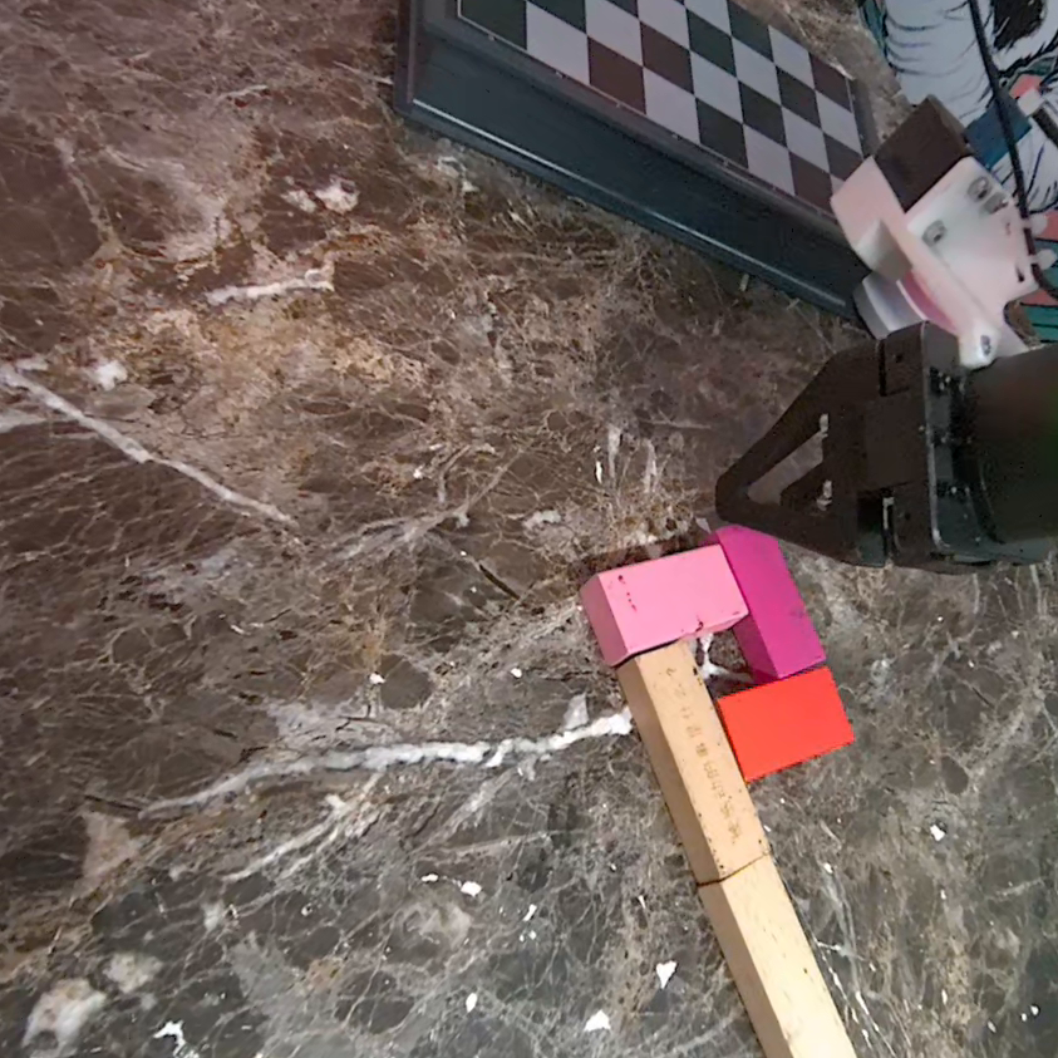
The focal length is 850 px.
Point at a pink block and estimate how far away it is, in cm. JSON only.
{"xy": [658, 603], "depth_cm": 30.3}
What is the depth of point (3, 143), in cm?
24.9
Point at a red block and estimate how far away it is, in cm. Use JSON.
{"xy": [783, 721], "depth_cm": 31.3}
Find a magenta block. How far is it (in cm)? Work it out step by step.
Position in the image: (772, 603)
Opposite edges: (731, 529), (793, 675)
Size in the image = √((793 - 731)² + (675 - 529)²) = 159 px
Real size ≈ 5.9 cm
Depth = focal length × real size / size in the image = 850 × 5.9 / 159 = 31.5 cm
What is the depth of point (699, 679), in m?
0.30
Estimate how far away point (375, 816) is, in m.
0.24
